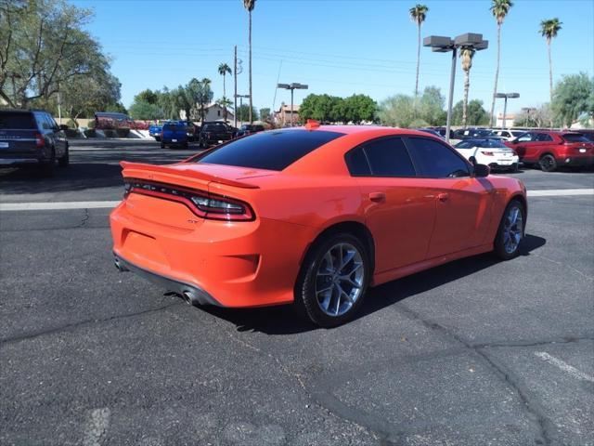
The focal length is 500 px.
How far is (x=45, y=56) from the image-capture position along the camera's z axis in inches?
1212

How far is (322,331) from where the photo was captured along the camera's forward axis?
388 centimetres

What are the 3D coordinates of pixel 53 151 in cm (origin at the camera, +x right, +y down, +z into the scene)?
(-628, -183, 1298)

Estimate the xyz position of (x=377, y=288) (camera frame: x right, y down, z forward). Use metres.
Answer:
(0.79, 0.64, 4.96)

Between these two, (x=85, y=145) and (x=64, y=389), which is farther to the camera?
(x=85, y=145)

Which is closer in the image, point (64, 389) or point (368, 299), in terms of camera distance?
point (64, 389)

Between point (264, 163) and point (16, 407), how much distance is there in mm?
2323

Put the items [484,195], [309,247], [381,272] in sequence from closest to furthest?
[309,247]
[381,272]
[484,195]

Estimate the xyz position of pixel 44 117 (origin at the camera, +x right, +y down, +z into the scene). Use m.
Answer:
(-6.68, -2.78, 13.30)

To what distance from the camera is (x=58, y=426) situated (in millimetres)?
2580

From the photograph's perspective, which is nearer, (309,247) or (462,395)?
(462,395)

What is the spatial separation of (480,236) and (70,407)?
170 inches

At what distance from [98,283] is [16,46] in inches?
1210

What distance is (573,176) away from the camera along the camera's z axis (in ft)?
60.9

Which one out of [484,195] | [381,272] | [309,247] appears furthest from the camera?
[484,195]

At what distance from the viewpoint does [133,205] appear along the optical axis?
400cm

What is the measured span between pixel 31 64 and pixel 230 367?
110 ft

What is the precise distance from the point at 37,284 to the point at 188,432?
9.49ft

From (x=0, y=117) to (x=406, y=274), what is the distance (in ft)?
37.4

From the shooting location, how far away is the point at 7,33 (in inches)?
1064

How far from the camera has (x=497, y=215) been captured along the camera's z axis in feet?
18.8

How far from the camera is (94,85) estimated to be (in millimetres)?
33688

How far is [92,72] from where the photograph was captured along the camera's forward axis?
108ft
